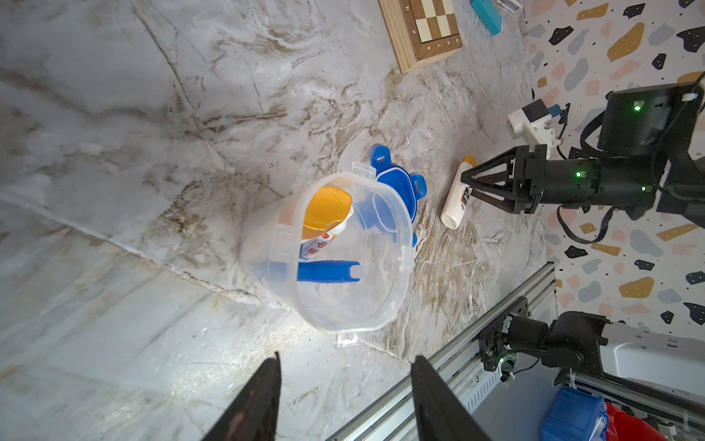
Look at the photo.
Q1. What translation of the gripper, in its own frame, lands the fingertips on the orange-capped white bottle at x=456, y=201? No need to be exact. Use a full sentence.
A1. Shift 7 in to the right, 2 in down and 12 in forward.

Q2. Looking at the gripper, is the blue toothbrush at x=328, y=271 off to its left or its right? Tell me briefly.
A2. Left!

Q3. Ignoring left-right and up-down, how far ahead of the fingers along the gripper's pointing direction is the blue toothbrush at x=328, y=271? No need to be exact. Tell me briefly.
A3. It's 3 in.

